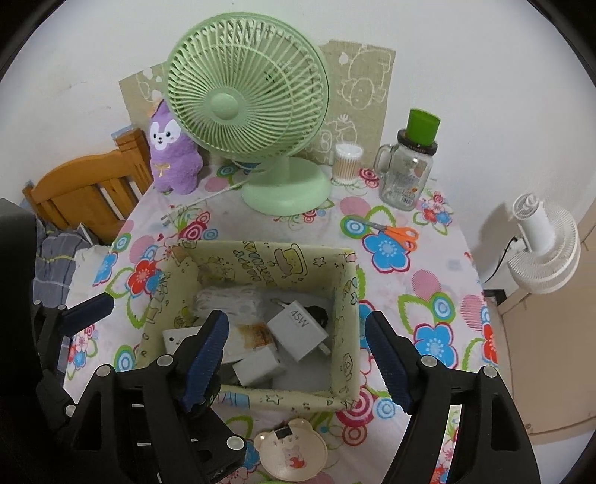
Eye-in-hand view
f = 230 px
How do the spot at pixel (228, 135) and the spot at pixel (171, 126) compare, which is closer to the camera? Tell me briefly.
The spot at pixel (228, 135) is the nearer one.
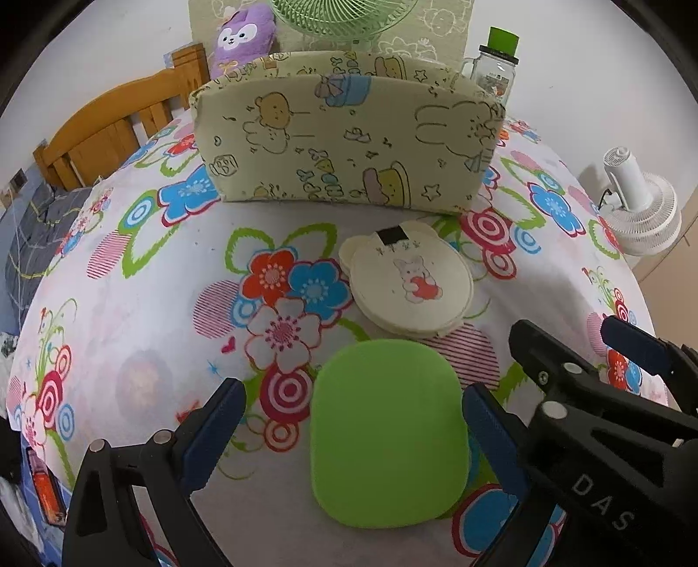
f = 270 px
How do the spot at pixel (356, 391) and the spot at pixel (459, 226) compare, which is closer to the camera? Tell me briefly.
The spot at pixel (356, 391) is the nearer one.
